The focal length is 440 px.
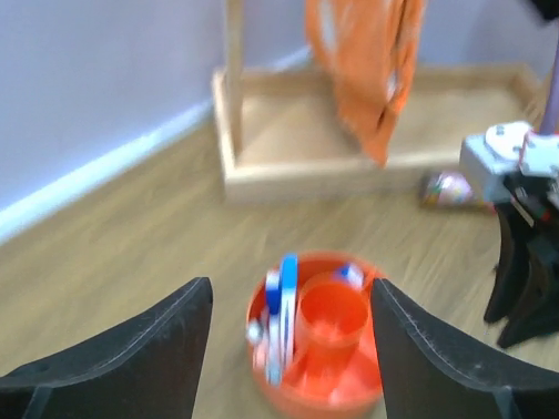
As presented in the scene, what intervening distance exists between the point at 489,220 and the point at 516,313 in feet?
1.058

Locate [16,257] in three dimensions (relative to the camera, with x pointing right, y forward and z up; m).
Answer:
(-0.302, 0.513, -0.056)

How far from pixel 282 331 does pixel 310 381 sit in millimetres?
83

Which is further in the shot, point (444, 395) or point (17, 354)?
point (17, 354)

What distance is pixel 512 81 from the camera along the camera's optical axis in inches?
31.14

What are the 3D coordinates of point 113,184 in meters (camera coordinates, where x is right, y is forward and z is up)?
(-0.220, 0.595, 0.032)

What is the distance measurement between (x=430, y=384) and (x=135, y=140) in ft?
2.114

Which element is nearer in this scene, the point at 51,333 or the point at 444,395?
the point at 444,395

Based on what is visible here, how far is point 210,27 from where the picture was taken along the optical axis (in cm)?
66.5

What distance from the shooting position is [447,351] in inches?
3.18

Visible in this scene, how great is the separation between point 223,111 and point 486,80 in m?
0.506

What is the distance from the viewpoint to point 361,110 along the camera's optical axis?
21.43 inches

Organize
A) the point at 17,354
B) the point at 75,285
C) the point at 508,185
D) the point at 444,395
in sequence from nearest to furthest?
the point at 444,395, the point at 508,185, the point at 17,354, the point at 75,285

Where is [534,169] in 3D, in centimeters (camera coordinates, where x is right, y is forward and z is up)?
(13.6, 22.3, 2.2)

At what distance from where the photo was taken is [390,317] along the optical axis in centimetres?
11.2

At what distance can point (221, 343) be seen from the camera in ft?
1.511

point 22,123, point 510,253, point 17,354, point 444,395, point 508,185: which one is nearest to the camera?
point 444,395

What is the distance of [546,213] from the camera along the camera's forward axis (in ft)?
0.860

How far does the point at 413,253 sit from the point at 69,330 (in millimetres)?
410

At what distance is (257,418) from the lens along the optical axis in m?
0.413

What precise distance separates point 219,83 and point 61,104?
21.8 centimetres

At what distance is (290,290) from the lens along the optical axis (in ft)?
1.242

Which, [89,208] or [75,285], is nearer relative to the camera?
[75,285]
